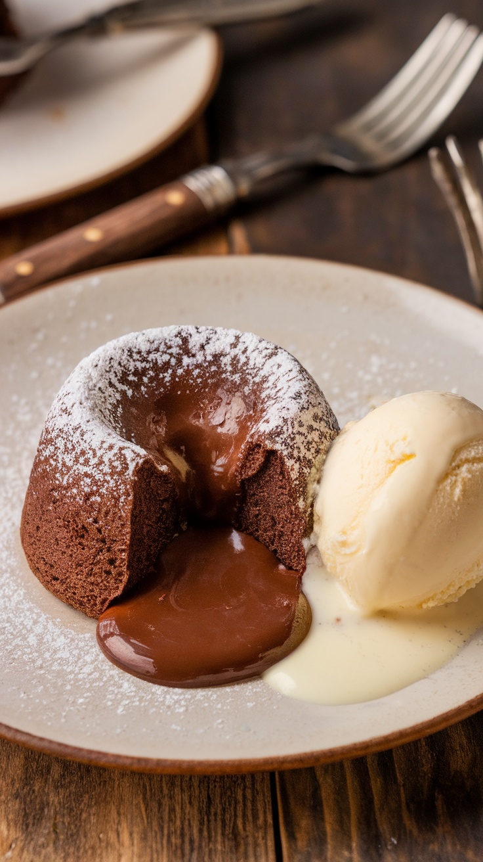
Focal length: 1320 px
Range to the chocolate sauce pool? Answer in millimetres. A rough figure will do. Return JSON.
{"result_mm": 286}
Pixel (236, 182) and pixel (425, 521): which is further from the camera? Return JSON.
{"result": "pixel (236, 182)"}
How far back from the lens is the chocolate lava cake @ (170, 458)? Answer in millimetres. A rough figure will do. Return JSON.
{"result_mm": 309}
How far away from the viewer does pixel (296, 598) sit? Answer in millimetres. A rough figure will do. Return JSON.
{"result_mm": 292}
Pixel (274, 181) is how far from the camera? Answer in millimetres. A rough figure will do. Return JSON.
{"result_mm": 443}
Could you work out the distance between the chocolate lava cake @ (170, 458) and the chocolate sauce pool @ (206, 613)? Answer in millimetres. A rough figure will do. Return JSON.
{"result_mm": 41}
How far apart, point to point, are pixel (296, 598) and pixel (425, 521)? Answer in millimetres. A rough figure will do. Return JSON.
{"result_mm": 34}
